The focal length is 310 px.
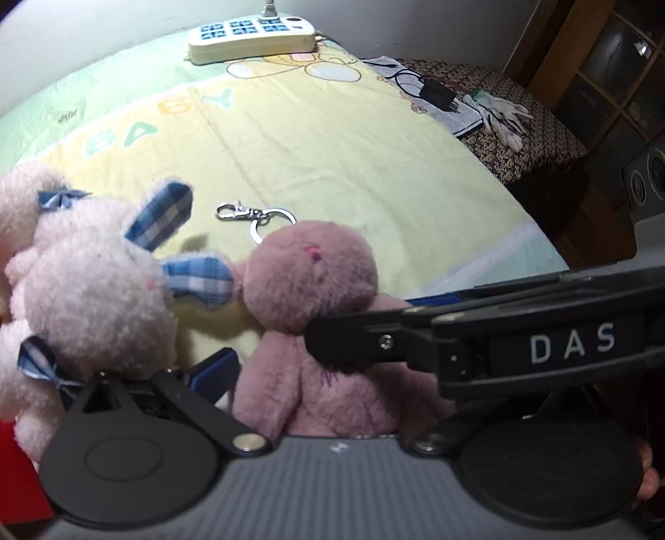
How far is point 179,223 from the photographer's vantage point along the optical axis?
0.138m

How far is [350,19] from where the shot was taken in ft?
1.660

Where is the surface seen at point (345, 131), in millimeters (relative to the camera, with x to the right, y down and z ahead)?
(3, -126, 250)

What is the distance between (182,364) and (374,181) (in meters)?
0.180

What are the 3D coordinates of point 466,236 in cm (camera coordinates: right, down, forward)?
(9.3, -3.0, 21.7)

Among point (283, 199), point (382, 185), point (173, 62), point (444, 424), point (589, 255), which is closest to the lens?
point (444, 424)

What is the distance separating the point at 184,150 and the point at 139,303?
0.168 m

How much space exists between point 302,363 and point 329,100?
26.1 centimetres

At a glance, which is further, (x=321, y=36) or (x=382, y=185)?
(x=321, y=36)

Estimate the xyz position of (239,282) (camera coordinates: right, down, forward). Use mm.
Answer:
(-48, 3, 140)

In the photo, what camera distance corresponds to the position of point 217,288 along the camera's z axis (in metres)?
0.131

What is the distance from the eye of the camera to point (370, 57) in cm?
62.7

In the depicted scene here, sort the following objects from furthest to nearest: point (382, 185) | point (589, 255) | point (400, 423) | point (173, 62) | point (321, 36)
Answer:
point (589, 255) → point (321, 36) → point (173, 62) → point (382, 185) → point (400, 423)

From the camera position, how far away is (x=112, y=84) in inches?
9.92

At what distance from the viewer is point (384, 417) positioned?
0.112 metres

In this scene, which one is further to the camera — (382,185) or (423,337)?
(382,185)

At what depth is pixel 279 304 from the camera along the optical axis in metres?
0.118

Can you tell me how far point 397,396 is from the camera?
0.376 feet

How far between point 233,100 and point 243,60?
108 millimetres

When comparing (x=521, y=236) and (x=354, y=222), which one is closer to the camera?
(x=354, y=222)

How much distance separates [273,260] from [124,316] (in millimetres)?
62

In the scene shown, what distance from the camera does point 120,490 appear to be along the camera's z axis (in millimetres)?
34

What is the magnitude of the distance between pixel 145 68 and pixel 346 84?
272mm
